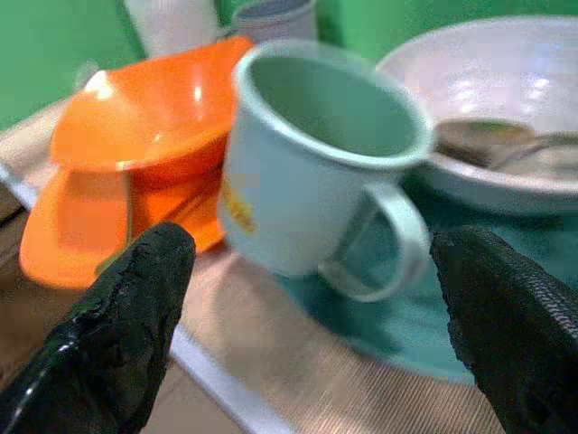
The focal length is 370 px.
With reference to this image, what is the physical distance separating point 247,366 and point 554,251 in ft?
0.521

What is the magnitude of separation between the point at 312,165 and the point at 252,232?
0.155ft

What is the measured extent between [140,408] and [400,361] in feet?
0.344

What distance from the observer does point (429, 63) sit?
23.1cm

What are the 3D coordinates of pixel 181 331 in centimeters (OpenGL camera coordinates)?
(-5.7, -6.2, -19.2)

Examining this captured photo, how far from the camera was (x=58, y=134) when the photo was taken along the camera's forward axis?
0.274 metres

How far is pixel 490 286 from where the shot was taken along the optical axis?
73 mm

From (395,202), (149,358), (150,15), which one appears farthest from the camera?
(150,15)

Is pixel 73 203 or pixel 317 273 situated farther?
pixel 73 203

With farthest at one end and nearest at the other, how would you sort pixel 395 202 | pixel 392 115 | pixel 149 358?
pixel 392 115 > pixel 395 202 > pixel 149 358

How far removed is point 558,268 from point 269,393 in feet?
0.481

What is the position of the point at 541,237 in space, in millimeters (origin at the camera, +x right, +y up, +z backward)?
(128, -12, -186)

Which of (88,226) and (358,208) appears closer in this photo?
(358,208)

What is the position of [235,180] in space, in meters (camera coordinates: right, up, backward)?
(-0.023, 0.014, -0.158)

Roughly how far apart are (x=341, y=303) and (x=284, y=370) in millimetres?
40

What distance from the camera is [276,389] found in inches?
6.36

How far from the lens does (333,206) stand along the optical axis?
0.469ft

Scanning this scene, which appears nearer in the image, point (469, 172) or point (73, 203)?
point (469, 172)

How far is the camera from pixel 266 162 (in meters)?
0.138

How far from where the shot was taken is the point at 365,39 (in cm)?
35.1

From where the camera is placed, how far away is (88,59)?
0.457 m

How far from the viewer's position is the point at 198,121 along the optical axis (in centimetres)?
32.5

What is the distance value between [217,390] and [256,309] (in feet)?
0.141
